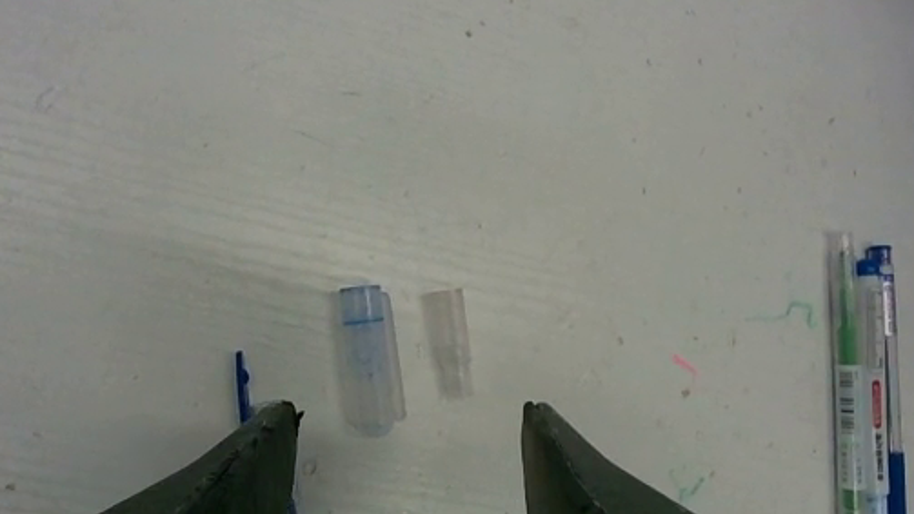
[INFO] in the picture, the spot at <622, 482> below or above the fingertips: below
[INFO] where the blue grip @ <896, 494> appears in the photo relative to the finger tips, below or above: below
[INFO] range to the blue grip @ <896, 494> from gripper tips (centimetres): 22.9
